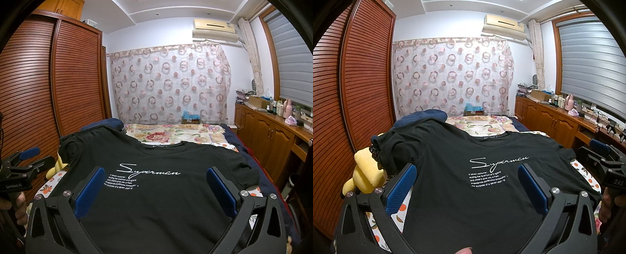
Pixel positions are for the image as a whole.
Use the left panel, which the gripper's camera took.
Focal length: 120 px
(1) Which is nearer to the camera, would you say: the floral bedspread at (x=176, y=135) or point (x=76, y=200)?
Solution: point (x=76, y=200)
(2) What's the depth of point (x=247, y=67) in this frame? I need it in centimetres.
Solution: 167.2
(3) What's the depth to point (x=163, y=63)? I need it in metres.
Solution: 2.082
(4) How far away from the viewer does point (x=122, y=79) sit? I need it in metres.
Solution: 2.368
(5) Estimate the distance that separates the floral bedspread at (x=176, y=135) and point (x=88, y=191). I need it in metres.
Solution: 1.269
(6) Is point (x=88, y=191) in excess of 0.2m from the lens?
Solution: no
